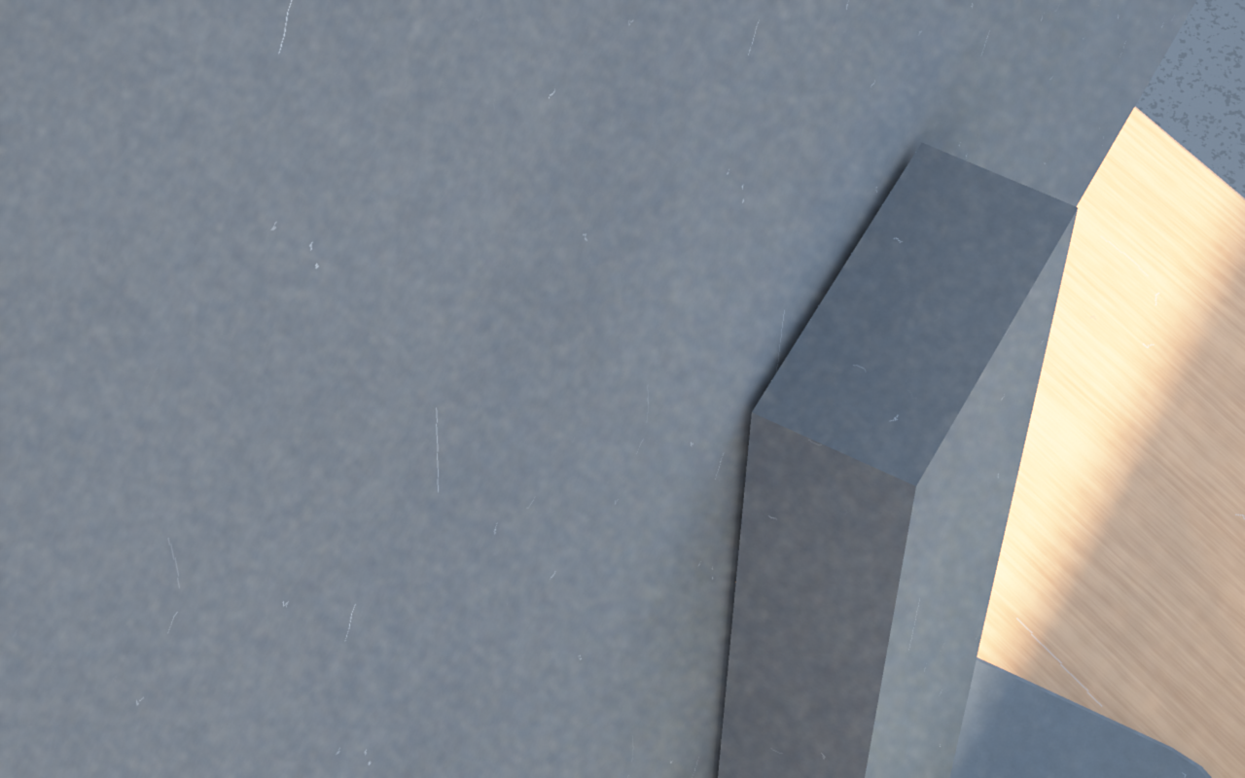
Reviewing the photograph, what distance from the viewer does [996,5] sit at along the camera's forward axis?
1.521 feet

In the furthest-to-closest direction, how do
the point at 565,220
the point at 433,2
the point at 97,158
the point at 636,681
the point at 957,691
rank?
the point at 957,691 > the point at 636,681 > the point at 565,220 > the point at 433,2 > the point at 97,158

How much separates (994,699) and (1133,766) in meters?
0.04

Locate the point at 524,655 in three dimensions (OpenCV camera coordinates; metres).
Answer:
(-0.012, 0.032, 0.370)

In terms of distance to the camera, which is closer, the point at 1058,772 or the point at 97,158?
the point at 97,158

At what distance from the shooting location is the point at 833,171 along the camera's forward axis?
412 mm

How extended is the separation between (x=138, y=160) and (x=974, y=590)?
0.31m

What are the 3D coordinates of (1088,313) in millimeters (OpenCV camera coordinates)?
(119, -19, 780)

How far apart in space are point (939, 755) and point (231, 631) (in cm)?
30.0

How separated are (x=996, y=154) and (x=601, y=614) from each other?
0.493ft

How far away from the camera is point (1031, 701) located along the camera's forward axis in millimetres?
703

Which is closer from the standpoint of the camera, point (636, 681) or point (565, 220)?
point (565, 220)

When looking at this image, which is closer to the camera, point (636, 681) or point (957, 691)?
point (636, 681)

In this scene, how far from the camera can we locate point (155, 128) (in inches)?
8.61

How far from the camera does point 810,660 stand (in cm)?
46.3

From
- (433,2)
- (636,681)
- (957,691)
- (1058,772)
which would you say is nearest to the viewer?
(433,2)

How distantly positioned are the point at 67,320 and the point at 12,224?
1.5cm

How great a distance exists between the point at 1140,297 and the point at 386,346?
1.724ft

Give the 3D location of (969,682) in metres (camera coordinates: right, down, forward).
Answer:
(0.063, 0.053, 0.553)

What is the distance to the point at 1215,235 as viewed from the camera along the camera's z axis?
795 millimetres

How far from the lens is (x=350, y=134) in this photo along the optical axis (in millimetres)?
252

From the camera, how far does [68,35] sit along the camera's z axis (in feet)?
0.66

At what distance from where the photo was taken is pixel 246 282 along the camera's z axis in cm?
24.5
